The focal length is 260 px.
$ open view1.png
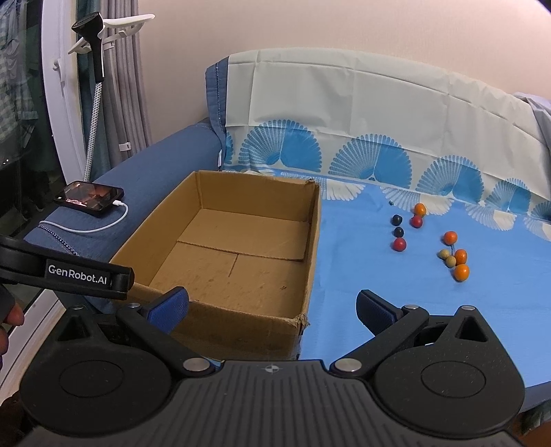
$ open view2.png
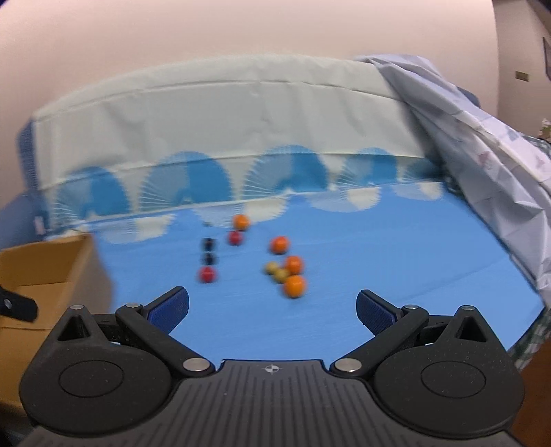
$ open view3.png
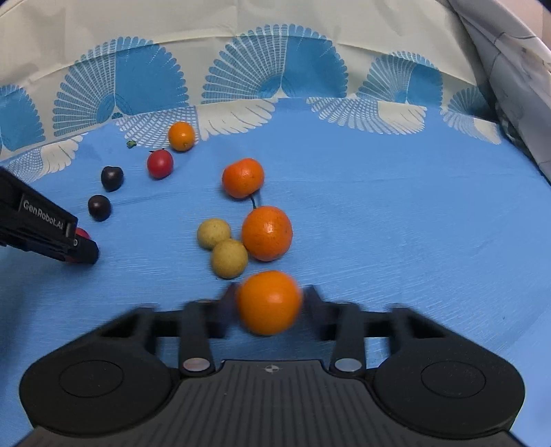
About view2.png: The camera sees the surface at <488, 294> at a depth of 0.373 m.
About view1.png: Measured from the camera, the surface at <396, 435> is 0.032 m away.
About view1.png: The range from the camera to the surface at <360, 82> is 0.649 m.
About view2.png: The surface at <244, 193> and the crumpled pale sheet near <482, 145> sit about 0.775 m from each other.
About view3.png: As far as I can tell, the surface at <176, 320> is 0.086 m from the camera.
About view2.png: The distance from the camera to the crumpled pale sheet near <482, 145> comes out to 0.578 m.
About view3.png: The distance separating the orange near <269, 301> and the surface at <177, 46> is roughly 0.424 m.
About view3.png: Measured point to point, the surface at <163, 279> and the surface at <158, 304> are 0.020 m apart.
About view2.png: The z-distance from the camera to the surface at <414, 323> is 0.074 m.
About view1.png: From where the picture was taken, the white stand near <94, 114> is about 0.643 m away.
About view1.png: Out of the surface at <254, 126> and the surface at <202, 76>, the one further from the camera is the surface at <202, 76>.
